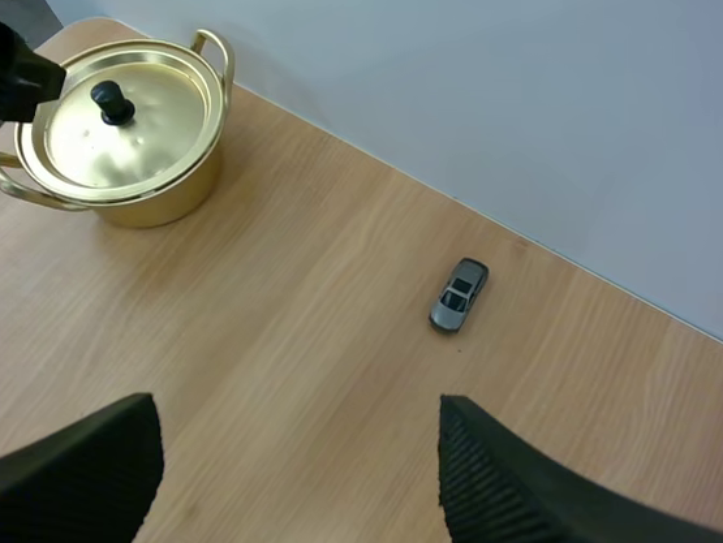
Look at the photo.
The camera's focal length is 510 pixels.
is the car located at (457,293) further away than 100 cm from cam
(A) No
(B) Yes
A
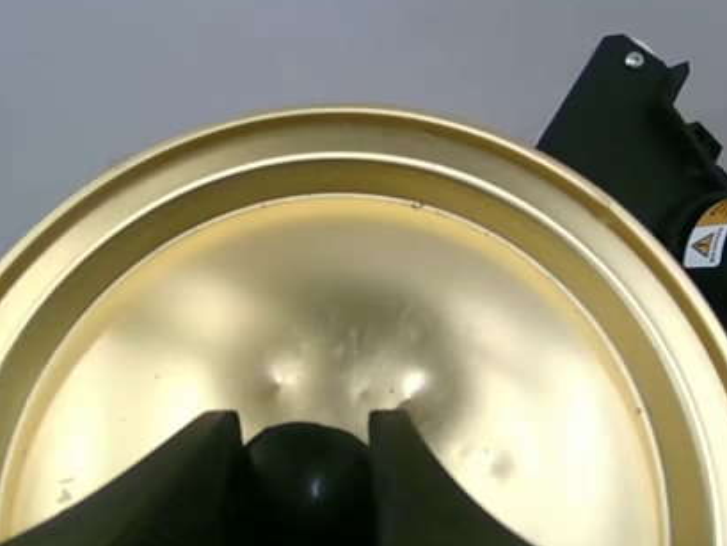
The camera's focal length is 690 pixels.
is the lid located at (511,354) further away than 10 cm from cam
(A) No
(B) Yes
B
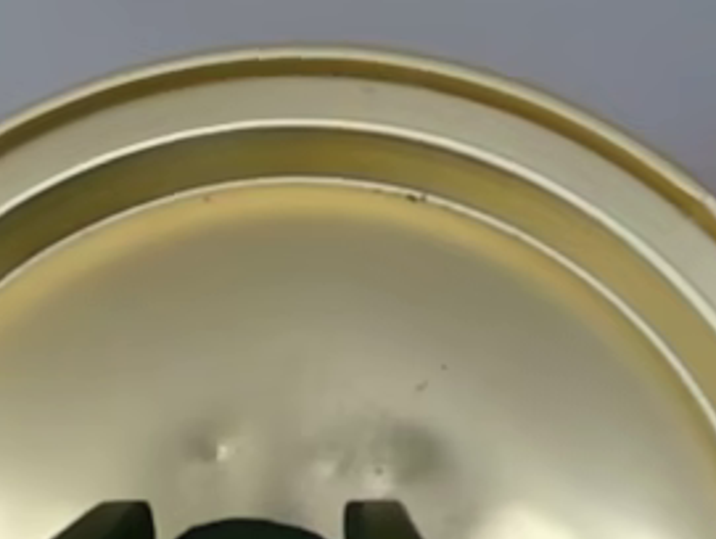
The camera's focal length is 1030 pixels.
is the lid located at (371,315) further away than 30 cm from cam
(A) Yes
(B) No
B
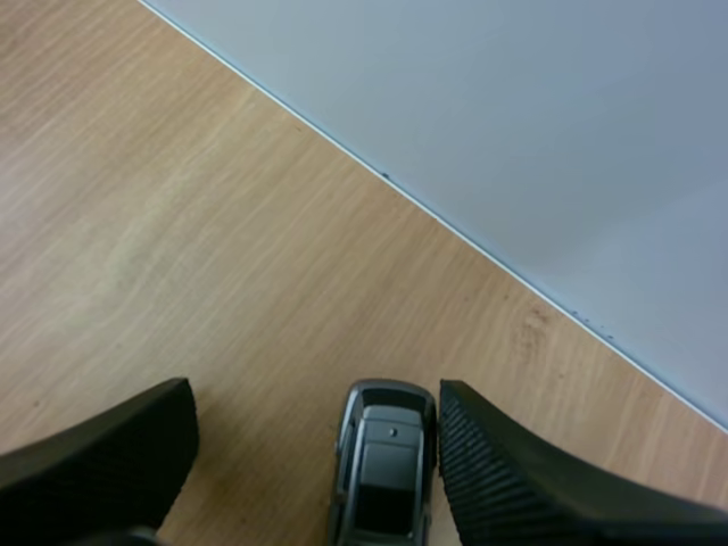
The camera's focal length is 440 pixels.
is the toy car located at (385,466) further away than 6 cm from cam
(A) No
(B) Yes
B
